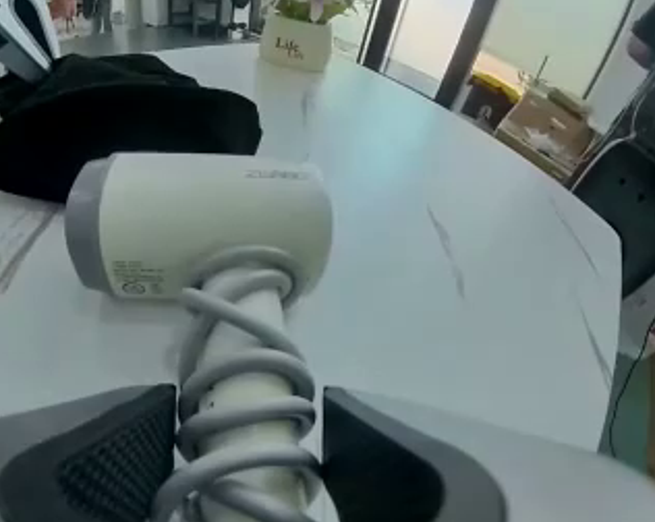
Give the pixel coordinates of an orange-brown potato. I can't see the orange-brown potato here.
Point to the hair dryer. 206,224
How much distance lies between pixel 65,307 and pixel 226,365, point to point in mm? Tell me briefly. 116 millimeters or so.
Tell me the distance between the camera and pixel 465,218. I need it in mm. Answer in a sentence. It's roughly 296 millimeters from the lens.
